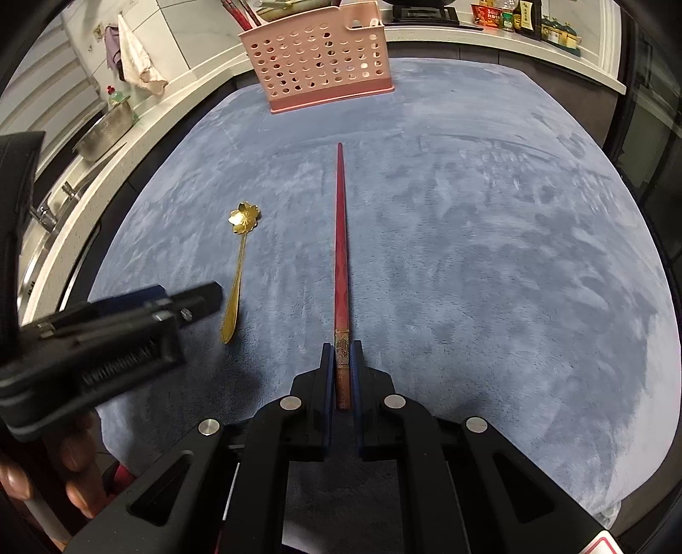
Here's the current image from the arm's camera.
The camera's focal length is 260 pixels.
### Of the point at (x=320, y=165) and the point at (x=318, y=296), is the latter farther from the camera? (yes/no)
No

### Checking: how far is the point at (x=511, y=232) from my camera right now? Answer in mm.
156

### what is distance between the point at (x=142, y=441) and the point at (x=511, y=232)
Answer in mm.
325

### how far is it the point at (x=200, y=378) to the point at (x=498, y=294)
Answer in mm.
201

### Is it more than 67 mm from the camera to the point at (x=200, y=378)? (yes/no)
Yes

